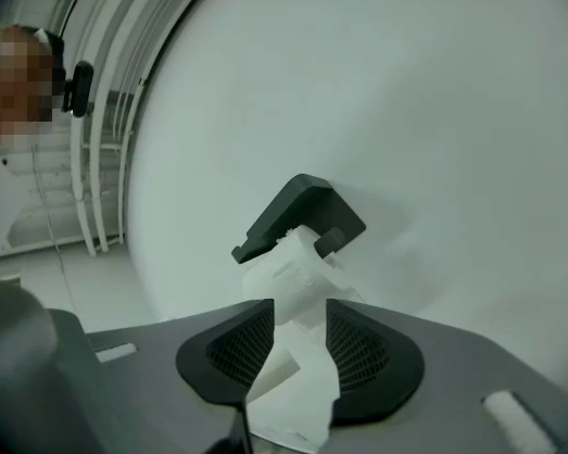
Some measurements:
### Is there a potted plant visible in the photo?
No, there is no potted plant visible in the photo.

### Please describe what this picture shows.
A gripper with two dark, textured fingertips is positioned in front of a white roll of paper on a dark holder attached to a pale surface, while a person with a pixelated face is partly visible at the upper left.

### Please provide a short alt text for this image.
Gripper fingers near a white paper roll on a dark wall-mounted holder.

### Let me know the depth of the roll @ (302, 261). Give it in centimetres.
The estimated depth of the roll @ (302, 261) from the camera is 15.4cm.

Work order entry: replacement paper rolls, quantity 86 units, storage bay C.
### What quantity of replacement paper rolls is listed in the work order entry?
The work order entry lists a quantity of 86 units.

